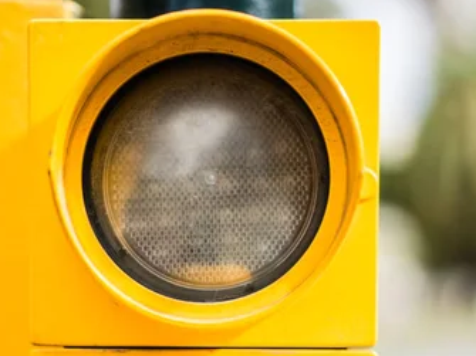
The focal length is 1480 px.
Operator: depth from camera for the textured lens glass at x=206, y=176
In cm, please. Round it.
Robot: 121 cm
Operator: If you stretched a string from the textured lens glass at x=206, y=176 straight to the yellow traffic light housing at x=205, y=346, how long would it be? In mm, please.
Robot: 140 mm
